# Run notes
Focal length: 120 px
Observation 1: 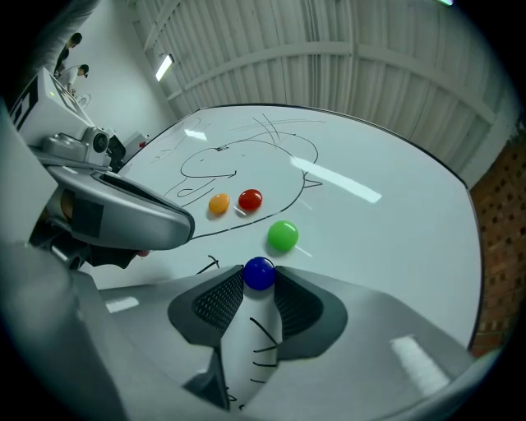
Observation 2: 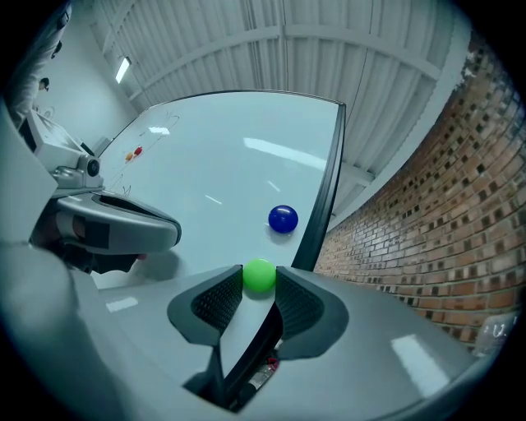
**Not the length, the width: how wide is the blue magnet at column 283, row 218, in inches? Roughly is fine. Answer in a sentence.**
From the image, the width of the blue magnet at column 283, row 218 is estimated at 1 in.

